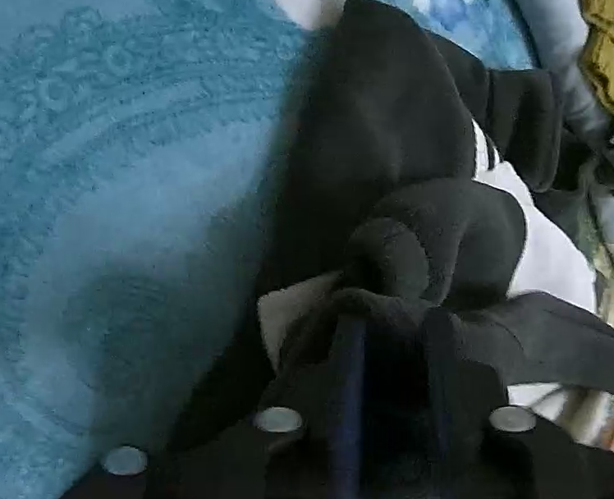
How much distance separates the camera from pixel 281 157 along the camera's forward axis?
0.198 metres

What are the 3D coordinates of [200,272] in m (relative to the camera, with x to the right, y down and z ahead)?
(-0.039, 0.009, 0.183)

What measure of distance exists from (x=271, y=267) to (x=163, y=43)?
0.097 metres

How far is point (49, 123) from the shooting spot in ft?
0.448

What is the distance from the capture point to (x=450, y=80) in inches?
7.61

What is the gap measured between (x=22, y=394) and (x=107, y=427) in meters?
0.035

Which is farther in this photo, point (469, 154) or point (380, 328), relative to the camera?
point (469, 154)

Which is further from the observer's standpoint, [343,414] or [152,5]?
[152,5]

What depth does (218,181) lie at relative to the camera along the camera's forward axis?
0.596ft

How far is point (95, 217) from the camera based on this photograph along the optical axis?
15.3 centimetres

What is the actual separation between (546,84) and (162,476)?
0.890 feet

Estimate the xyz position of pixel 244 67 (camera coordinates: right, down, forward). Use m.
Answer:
(-0.025, -0.066, 0.177)

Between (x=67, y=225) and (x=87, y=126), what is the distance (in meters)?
0.031

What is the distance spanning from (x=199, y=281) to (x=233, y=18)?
0.097 m

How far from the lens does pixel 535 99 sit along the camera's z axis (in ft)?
0.827

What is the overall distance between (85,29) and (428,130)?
0.136 metres

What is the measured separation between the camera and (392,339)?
0.116 m

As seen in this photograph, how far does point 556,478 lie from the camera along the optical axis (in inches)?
2.45

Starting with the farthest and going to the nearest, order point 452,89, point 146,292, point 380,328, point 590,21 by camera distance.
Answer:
point 590,21 → point 452,89 → point 146,292 → point 380,328

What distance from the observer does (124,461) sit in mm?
74

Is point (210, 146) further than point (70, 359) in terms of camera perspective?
Yes

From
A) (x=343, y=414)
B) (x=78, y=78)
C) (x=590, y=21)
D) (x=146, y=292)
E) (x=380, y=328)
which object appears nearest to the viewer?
(x=343, y=414)

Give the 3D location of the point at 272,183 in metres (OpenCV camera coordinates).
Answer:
(-0.014, -0.026, 0.197)
